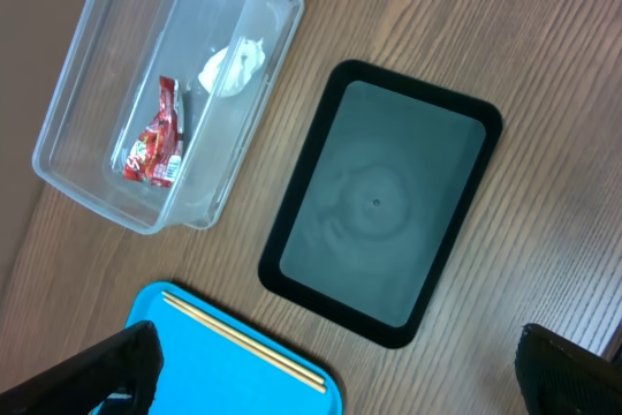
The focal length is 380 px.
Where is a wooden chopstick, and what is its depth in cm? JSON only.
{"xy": [266, 353], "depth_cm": 45.8}
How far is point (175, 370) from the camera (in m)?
0.49
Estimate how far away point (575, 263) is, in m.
0.38
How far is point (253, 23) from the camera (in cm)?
40.7
